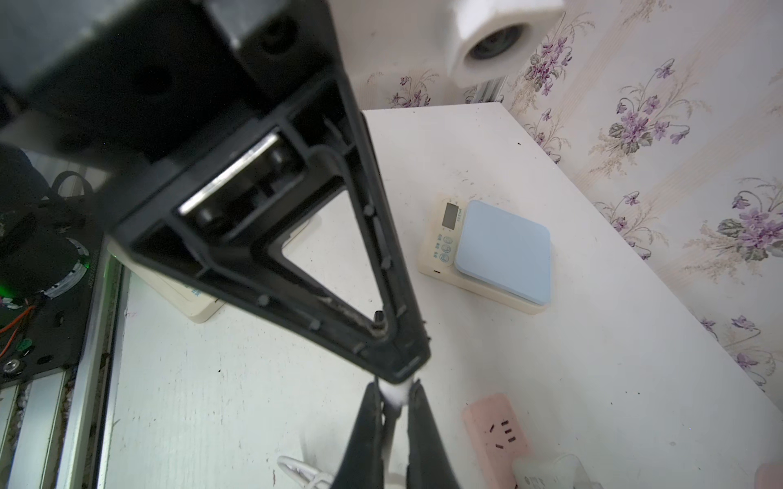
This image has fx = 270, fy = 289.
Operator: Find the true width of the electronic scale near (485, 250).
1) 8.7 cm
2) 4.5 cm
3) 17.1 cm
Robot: 3
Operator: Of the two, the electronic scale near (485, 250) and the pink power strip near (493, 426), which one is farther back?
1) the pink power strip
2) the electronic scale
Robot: 2
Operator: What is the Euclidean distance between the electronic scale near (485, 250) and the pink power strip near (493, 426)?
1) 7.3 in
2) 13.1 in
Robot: 1
